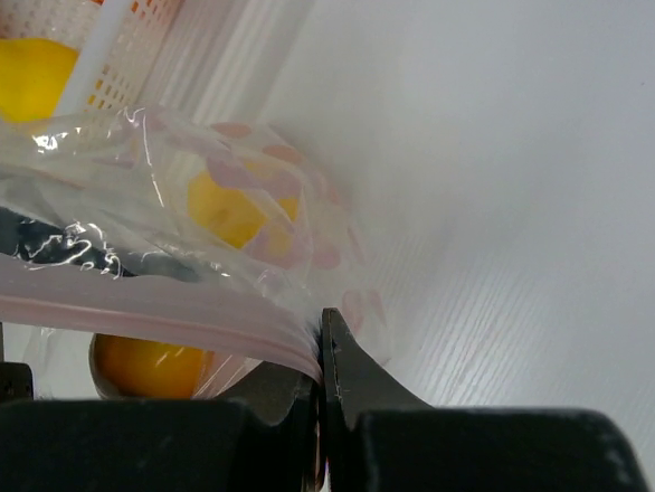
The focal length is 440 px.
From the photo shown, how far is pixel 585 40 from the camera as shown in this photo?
30.4 cm

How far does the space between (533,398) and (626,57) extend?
247 millimetres

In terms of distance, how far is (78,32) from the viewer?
0.349 meters

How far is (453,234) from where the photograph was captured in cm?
31.6

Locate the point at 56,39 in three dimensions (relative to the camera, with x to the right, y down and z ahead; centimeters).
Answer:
(-21.7, -16.5, 35.3)

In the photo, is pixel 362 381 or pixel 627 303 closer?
pixel 362 381

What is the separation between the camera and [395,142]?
0.322 metres

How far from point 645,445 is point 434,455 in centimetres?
36.4

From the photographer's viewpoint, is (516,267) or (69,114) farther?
(516,267)

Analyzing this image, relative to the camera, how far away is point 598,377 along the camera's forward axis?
30.1 centimetres

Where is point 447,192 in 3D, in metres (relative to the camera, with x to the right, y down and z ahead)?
(0.087, -0.038, 0.316)

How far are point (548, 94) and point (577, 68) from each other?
0.086 feet

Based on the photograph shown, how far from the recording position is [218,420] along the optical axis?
0.033 metres

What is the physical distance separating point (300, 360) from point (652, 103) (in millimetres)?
329

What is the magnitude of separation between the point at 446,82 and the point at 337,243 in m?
0.141

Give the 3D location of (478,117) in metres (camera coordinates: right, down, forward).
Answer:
(0.109, -0.092, 0.314)

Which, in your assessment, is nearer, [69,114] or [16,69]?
[69,114]

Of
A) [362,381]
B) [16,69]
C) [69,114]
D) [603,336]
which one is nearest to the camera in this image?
[362,381]

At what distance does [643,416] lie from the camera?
0.297 m

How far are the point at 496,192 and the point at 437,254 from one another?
6.0 centimetres

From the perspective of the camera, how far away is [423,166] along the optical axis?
31.9 cm

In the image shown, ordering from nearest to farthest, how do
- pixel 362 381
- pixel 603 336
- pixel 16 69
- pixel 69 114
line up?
pixel 362 381 → pixel 69 114 → pixel 16 69 → pixel 603 336

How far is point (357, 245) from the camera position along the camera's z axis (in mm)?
323
